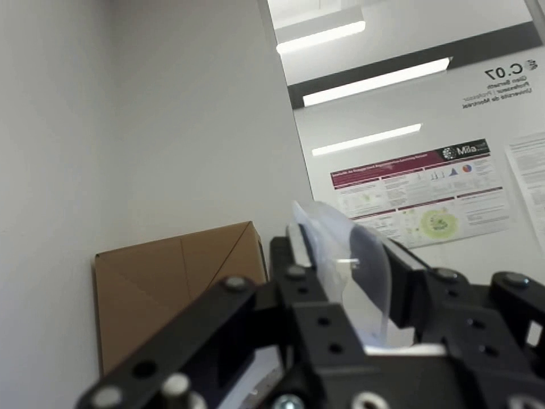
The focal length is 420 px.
Q: The spot at pixel (0, 215) or the spot at pixel (373, 112): which one is nearer the camera?
A: spot at pixel (0, 215)
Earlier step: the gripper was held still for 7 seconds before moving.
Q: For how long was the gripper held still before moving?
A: The gripper was held still for 7 seconds.
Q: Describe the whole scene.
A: A black gripper fills the lower part of the view, with a translucent, whitish piece of material at its centre. Behind it are a brown box on the left, a plain pale wall, and a glass panel with a printed poster and reversed lettering on the right. Bright strips of light show in the upper part of the glass.
Q: Is the cardboard box at (170, 278) more than 3m from where the picture was taken?
A: no
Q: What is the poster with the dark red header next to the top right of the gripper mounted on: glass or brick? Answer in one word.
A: Glass
Q: Depth of the spot at pixel (268, 45) from the viewer in m? Just the number.
A: 1.45
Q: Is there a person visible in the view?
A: No, nobody is visible in the view.
